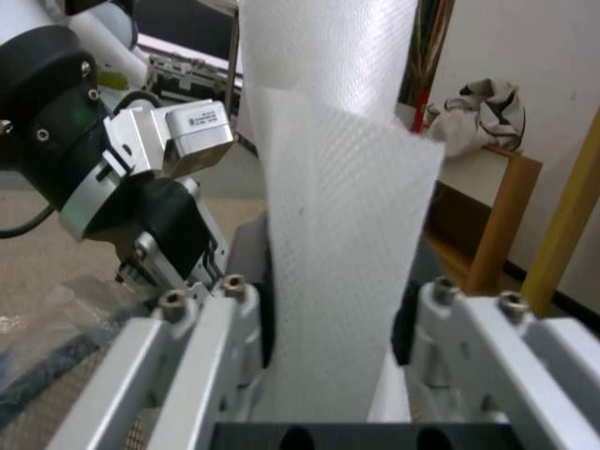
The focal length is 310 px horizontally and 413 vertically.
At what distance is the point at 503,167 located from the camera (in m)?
1.137

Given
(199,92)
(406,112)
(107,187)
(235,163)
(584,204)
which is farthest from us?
(199,92)

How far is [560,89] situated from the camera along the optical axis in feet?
4.786

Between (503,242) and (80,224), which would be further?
(503,242)

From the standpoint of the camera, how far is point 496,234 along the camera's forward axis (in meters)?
1.231

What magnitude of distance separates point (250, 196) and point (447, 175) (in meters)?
0.867

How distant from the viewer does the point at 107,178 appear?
14.6cm

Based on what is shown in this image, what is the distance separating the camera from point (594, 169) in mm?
1070

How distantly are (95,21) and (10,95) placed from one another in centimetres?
115.2

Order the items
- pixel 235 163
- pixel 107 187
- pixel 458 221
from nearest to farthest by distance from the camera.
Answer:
1. pixel 107 187
2. pixel 458 221
3. pixel 235 163

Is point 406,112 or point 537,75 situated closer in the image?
point 537,75

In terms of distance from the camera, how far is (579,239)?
1.380 m

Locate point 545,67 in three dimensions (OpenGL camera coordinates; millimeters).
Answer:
(1221, 600, -1503)

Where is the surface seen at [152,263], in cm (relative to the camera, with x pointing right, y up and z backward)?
(-7.0, -1.3, -14.2)

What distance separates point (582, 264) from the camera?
1.366m

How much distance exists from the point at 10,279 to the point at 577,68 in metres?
2.155

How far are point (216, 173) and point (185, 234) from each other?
147.2 centimetres

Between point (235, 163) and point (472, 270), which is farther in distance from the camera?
point (235, 163)

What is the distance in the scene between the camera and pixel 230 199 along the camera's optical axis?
133.6cm

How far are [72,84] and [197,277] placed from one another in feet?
0.308

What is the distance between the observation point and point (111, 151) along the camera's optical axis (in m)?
0.148

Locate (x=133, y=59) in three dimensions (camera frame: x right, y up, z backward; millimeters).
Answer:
(-624, 469, -1123)

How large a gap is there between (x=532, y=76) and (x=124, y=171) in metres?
1.974
